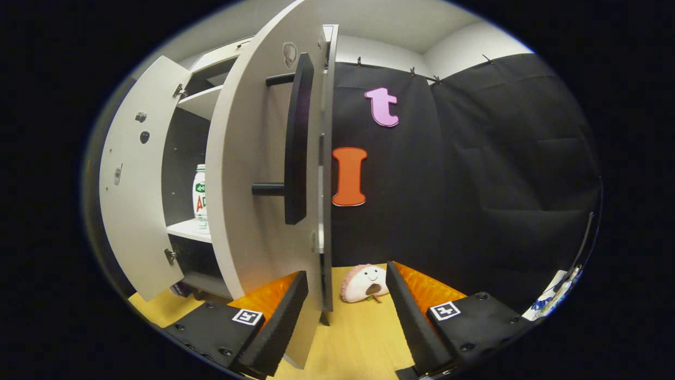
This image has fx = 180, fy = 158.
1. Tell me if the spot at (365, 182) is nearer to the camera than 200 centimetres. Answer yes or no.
Yes.
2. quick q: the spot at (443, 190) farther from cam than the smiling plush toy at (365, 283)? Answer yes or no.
Yes.
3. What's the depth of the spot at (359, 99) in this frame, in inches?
About 32.4 inches.
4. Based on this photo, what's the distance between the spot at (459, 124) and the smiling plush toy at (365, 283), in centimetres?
About 101.0 centimetres.
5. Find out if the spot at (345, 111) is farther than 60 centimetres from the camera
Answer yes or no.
Yes.
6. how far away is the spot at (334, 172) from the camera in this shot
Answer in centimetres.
About 79.9 centimetres.
